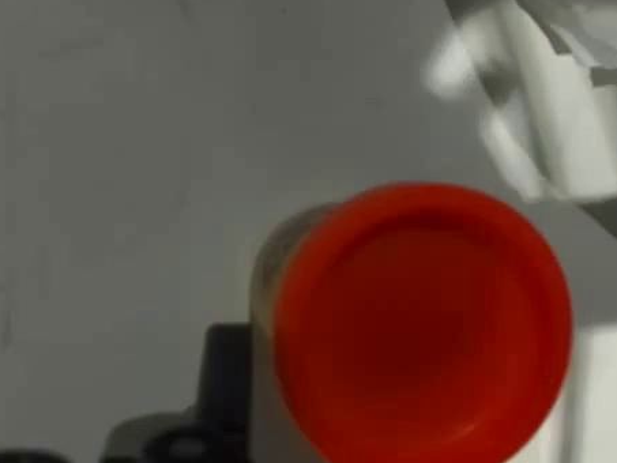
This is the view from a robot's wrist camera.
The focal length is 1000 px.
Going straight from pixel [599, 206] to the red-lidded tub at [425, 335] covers 3.2 inches.
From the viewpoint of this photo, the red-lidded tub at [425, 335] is 6.6 inches away.
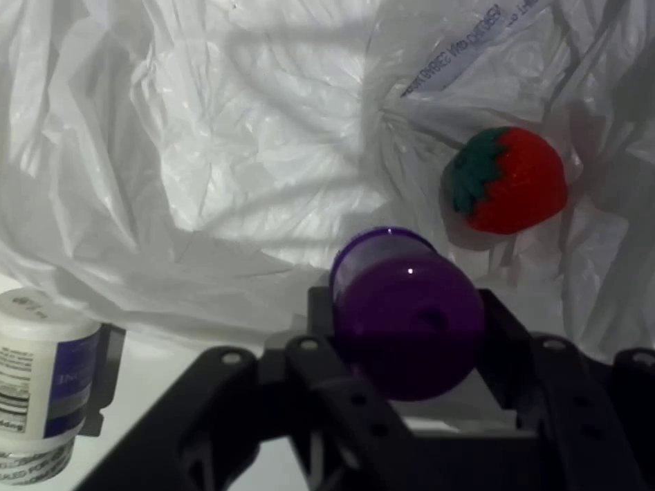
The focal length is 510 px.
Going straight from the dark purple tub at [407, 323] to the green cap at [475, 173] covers 3.7 inches.
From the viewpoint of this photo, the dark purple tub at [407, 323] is 5.7 inches away.
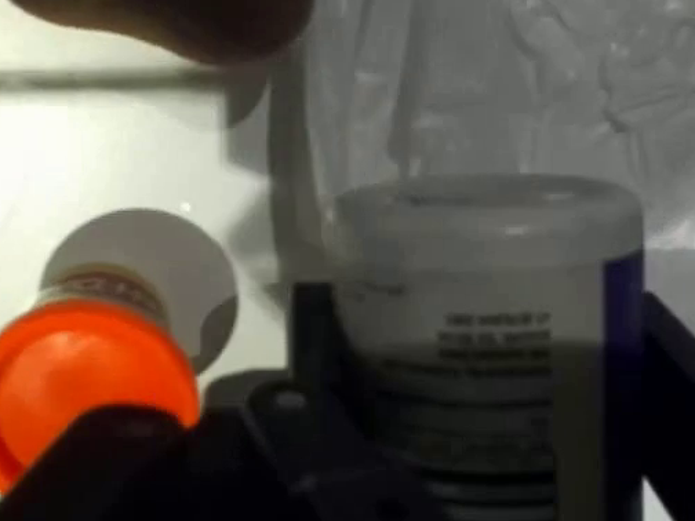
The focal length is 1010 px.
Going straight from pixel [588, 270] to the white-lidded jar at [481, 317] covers 0.6 inches.
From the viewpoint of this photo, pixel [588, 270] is 5.3 inches away.
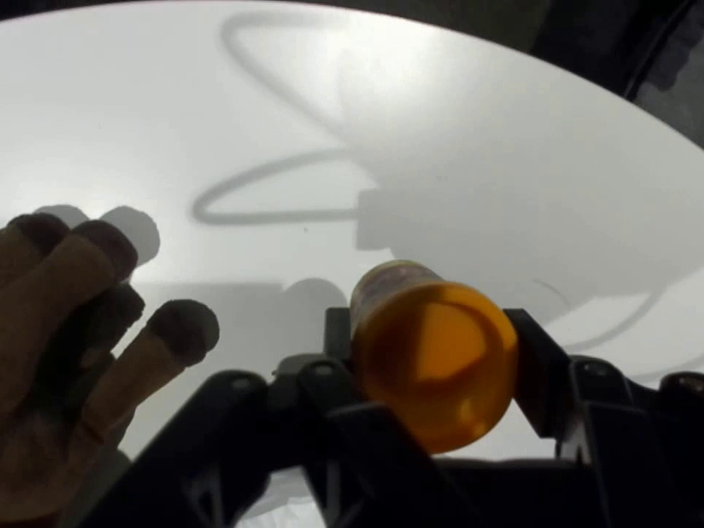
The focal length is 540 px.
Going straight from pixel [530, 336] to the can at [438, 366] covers 1.0 inches.
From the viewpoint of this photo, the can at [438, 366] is 5.8 inches away.
